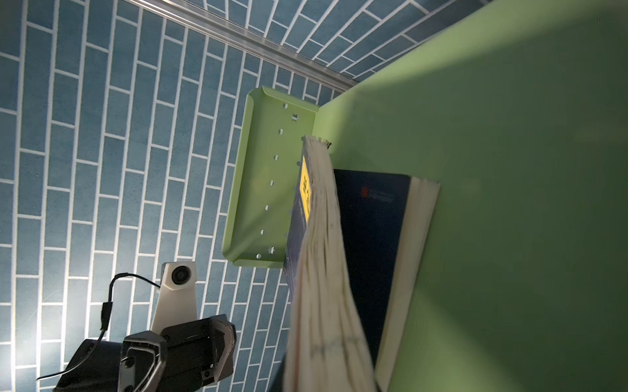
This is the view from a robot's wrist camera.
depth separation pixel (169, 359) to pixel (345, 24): 17.0cm
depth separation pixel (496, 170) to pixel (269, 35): 41.6cm
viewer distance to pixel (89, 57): 43.9cm
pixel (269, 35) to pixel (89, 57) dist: 35.9cm
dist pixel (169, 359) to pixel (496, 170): 31.0cm
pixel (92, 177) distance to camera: 47.8cm
